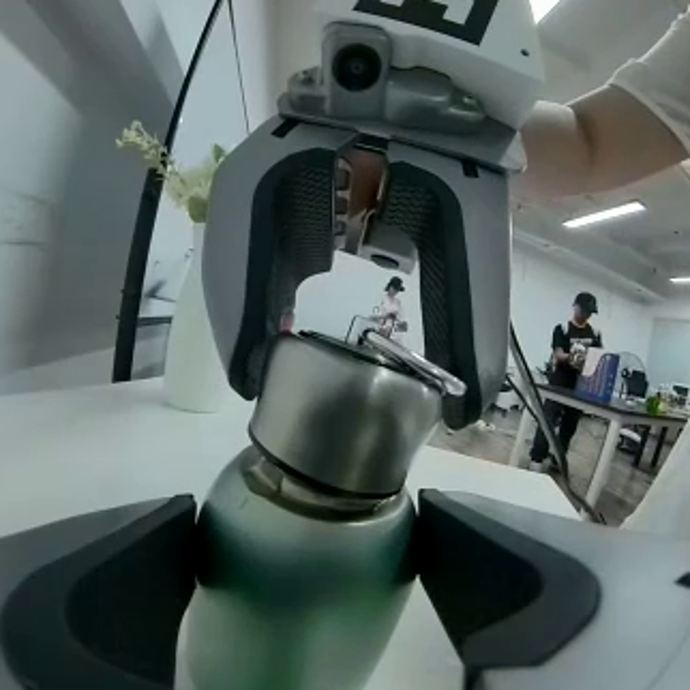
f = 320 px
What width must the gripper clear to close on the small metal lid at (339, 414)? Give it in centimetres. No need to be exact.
4 cm
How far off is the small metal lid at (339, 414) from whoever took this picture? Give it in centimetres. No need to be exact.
7 cm
